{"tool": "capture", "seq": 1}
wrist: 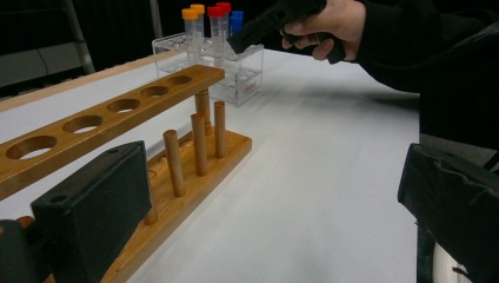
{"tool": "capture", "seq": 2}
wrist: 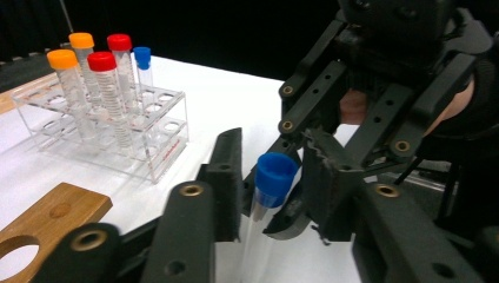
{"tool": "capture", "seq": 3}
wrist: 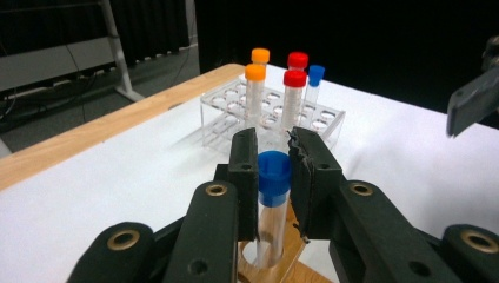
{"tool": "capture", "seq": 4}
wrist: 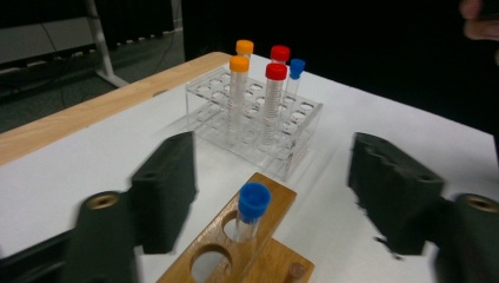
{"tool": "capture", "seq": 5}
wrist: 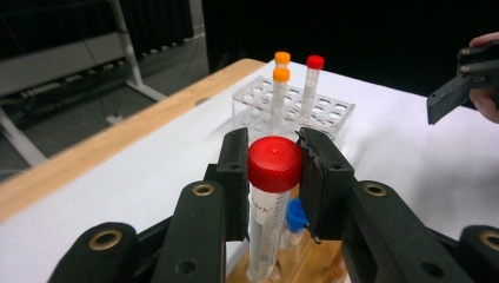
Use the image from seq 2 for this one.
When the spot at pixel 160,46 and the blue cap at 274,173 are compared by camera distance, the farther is the spot at pixel 160,46.
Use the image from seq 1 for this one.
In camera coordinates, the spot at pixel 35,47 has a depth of 58.5 in.
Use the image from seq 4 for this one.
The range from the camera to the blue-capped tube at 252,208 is 5.0 in.
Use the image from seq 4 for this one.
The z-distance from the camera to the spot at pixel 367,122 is 16.7 in.
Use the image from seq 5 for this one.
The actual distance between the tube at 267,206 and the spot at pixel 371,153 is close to 12.9 in.
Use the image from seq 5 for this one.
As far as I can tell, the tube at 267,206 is 3.9 in from the camera.
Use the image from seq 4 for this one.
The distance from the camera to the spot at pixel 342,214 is 10.9 in.
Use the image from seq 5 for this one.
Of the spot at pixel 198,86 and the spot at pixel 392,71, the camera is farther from the spot at pixel 392,71.
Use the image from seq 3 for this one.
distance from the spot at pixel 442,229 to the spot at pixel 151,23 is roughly 98.6 in
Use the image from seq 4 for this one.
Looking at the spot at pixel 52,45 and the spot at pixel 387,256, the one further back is the spot at pixel 52,45.
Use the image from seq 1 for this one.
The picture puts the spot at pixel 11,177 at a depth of 4.7 in.
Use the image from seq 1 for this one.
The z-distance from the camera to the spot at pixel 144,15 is 96.0 in.
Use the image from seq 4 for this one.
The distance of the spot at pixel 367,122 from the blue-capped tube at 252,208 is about 14.3 in.
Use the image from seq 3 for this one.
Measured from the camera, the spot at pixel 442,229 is 10.0 in away.
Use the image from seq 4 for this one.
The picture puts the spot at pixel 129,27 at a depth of 86.7 in.
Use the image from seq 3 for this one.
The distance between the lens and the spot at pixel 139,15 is 83.5 in.
